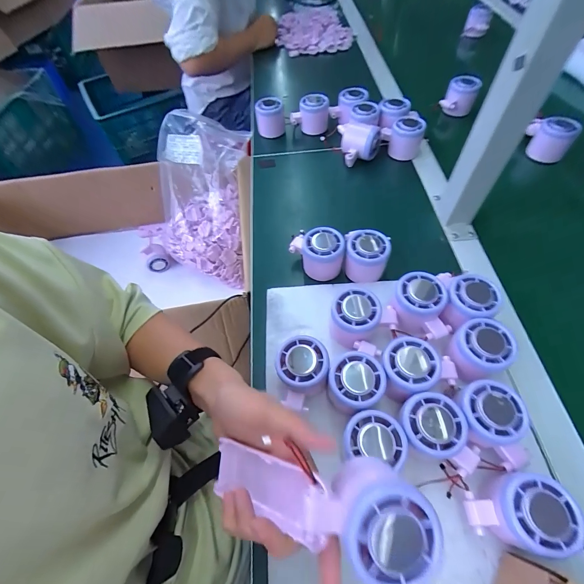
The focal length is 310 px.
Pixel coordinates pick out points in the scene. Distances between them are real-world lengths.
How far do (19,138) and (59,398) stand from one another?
1.699m

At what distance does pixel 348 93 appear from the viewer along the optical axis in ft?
1.937

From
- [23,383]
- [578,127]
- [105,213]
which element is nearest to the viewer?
[23,383]

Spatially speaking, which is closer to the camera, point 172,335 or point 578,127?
point 172,335

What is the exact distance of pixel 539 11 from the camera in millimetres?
264

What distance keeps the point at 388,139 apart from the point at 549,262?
391 millimetres

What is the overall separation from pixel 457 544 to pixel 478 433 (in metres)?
0.100

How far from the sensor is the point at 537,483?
25.1 centimetres

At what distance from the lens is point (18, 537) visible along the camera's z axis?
170 mm

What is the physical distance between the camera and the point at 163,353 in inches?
13.94

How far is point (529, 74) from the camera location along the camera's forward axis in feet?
0.980

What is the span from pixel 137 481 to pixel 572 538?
0.350 metres

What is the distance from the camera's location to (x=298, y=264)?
1.652 feet

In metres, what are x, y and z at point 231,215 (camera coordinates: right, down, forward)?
(-0.140, -0.177, 0.715)

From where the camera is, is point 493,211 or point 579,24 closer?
point 579,24

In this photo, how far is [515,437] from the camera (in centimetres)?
27.0

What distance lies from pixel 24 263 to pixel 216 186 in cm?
50.3

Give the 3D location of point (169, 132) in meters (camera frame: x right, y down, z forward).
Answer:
(-0.269, -0.351, 0.676)

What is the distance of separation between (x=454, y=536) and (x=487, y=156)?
41.3 cm

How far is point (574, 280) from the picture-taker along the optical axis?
59.6cm

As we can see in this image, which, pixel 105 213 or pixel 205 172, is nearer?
pixel 205 172

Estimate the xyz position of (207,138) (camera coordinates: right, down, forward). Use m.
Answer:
(-0.178, -0.322, 0.649)

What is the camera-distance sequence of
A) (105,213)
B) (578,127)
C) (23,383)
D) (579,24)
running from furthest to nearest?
(105,213) > (578,127) > (579,24) > (23,383)
